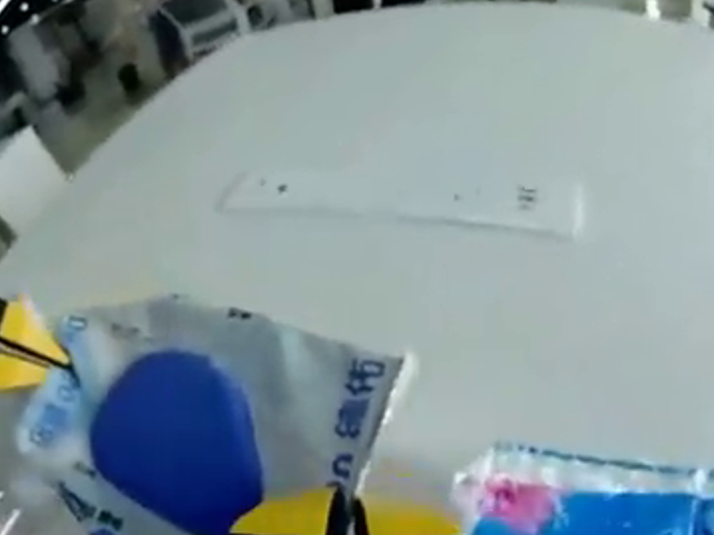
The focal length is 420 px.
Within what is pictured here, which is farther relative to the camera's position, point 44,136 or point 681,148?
point 44,136

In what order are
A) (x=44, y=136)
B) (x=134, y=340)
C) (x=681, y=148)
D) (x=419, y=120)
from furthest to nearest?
(x=44, y=136) > (x=419, y=120) > (x=681, y=148) > (x=134, y=340)

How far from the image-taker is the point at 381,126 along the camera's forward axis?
0.391 m

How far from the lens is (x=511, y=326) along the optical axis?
0.708 feet

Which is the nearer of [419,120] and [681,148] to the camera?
[681,148]

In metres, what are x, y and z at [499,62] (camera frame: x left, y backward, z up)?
(-0.169, -0.442, 0.246)

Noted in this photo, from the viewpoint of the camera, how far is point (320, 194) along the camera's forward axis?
0.340m

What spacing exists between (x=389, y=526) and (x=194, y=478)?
9.7 cm

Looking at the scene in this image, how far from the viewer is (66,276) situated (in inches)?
15.17

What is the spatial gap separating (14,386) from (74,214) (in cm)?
41.0

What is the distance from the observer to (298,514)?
89 millimetres

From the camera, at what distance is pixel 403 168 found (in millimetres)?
334

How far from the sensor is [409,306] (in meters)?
0.242

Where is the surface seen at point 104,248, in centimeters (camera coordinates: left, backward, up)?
(26.7, -39.4, 2.6)

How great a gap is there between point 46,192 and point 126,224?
5.638 feet

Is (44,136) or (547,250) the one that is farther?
(44,136)

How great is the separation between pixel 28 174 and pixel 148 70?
2532 mm

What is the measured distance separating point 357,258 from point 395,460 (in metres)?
0.137

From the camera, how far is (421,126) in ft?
1.223

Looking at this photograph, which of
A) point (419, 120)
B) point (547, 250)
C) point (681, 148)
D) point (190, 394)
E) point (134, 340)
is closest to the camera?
point (190, 394)

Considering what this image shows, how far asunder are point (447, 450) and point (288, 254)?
17.7 centimetres

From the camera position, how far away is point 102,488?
159 mm

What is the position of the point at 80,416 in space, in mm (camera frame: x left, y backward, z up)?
(151, -184, -78)
